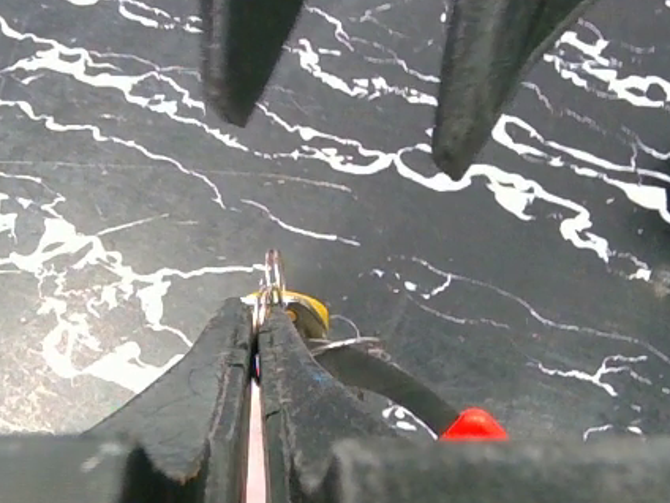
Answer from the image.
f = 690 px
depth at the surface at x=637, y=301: 284 mm
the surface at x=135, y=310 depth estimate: 255 mm
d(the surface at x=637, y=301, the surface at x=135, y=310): 198 mm
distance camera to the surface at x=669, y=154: 338 mm
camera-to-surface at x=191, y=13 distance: 371 mm
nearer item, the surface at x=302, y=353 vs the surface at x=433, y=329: the surface at x=302, y=353
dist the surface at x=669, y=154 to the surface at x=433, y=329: 160 mm
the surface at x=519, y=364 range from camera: 260 mm
